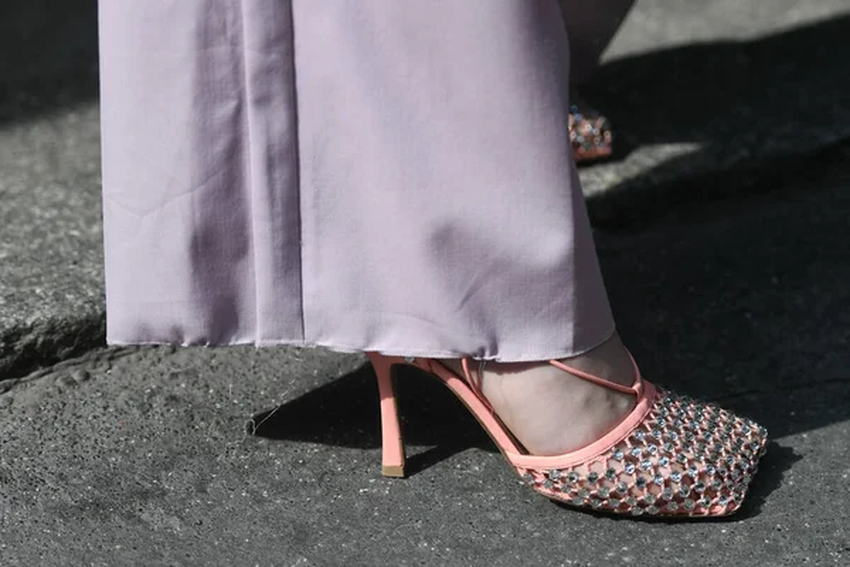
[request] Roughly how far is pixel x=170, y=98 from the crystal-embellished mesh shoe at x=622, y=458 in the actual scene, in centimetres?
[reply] 32.3 centimetres
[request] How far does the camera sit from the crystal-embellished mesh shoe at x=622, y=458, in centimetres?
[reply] 97.4 centimetres
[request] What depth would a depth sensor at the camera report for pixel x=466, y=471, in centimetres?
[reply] 104.1 centimetres
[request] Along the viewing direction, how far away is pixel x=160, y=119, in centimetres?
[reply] 93.8 centimetres
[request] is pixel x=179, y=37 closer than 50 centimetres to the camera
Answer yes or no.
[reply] No
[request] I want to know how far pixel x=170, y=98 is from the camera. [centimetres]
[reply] 93.4 centimetres
